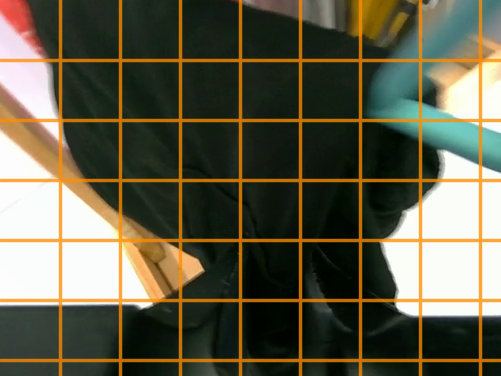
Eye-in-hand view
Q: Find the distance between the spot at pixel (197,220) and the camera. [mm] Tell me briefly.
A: 157 mm.
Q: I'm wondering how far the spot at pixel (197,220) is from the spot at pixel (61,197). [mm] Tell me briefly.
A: Looks like 524 mm.
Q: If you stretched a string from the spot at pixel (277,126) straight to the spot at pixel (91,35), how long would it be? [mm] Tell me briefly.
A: Best guess: 123 mm.
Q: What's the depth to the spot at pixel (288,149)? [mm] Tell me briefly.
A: Around 100 mm.
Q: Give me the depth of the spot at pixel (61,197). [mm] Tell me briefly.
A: That's 602 mm.
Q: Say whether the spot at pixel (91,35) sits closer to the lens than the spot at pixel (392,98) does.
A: no
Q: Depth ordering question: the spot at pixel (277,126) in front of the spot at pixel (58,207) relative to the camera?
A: yes
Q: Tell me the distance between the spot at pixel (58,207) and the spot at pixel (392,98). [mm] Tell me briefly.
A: About 609 mm.
